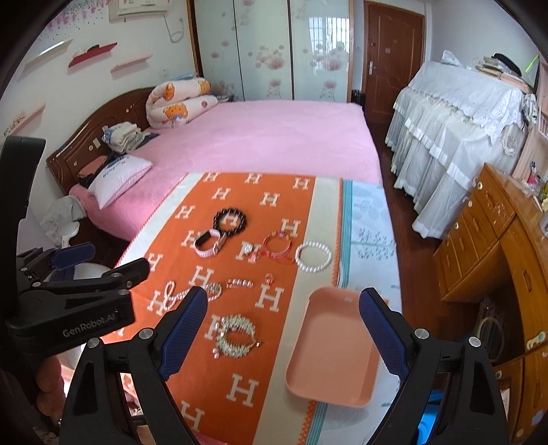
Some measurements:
1. Of the two, the spot at (292, 278) and the spot at (157, 106), which one is farther back?
The spot at (157, 106) is farther.
2. Can you tell me which is farther away, the spot at (196, 258) or the spot at (176, 168)?
The spot at (176, 168) is further.
3. Let me know the depth of the spot at (170, 236).
Around 489 mm.
4. How far is the spot at (196, 258) away from the spot at (164, 208)?
Roughly 250 mm.
5. Would you say the spot at (164, 208) sits under 700 mm away from the camera?
yes
6. Straight-line distance, the spot at (275, 231) to the spot at (170, 236)?
It comes to 277 mm.
